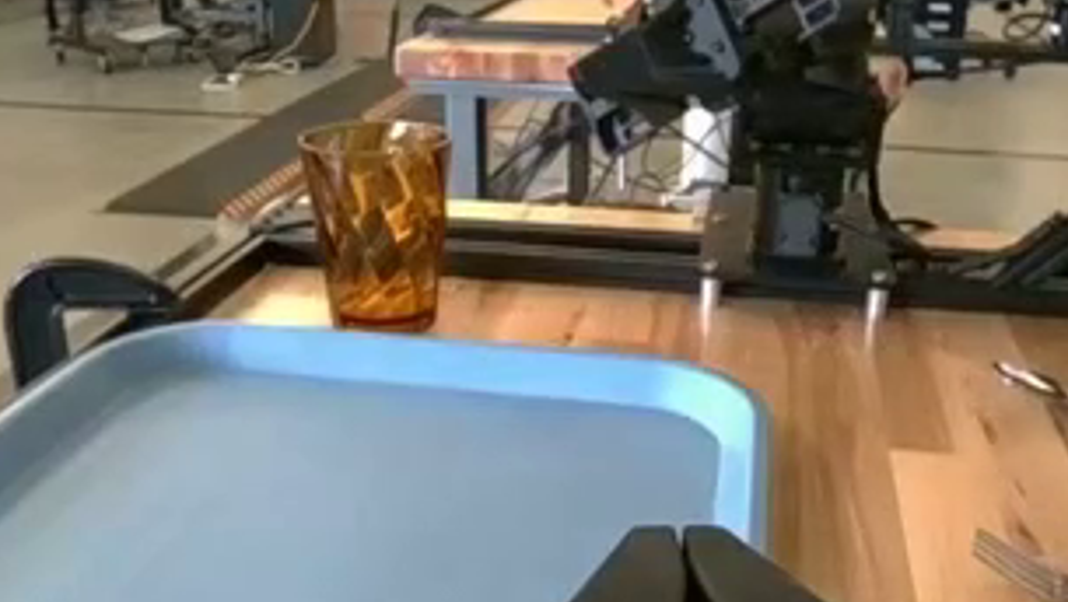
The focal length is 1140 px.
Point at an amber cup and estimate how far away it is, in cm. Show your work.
Position in the image: (372, 159)
Endpoints: (316, 227), (442, 227)
Span in pixels = 442 - 316 = 126 px
True span ≈ 7.6 cm
Distance = focal length × true span / span in pixels = 1140 × 7.6 / 126 = 68.8 cm
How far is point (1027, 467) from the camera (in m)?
0.547
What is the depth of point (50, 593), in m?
0.436
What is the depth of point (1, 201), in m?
3.860
